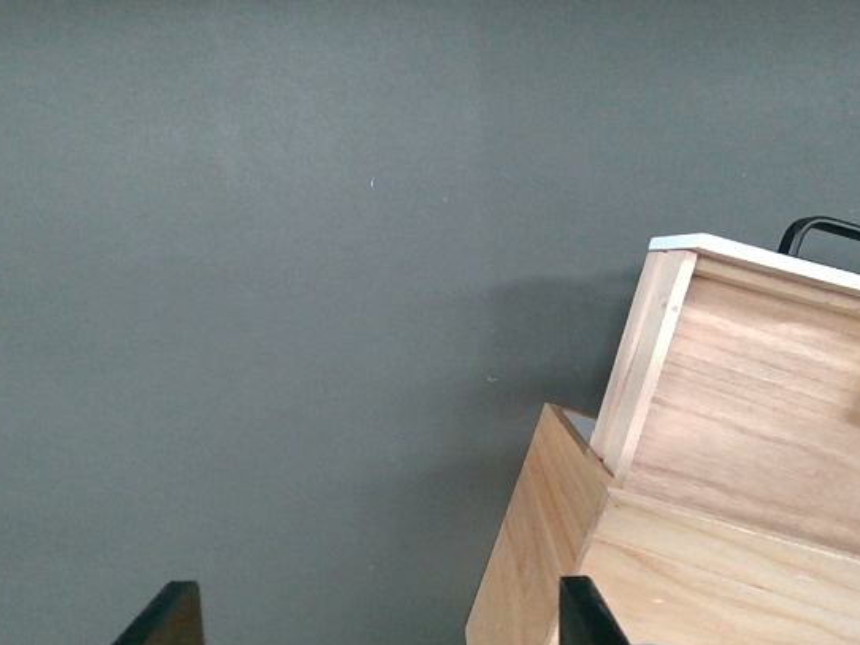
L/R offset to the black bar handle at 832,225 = right by 274 mm
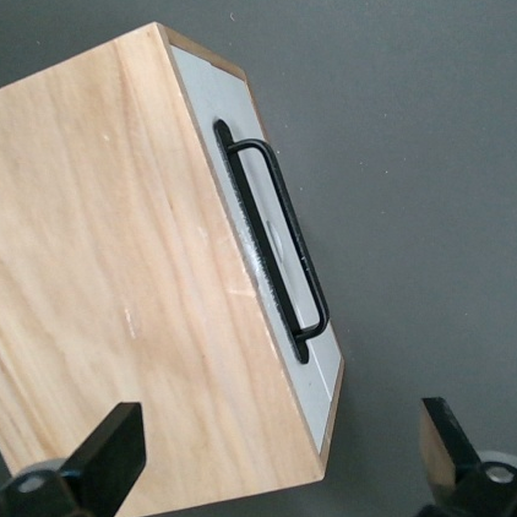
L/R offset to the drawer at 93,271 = left by 150 mm
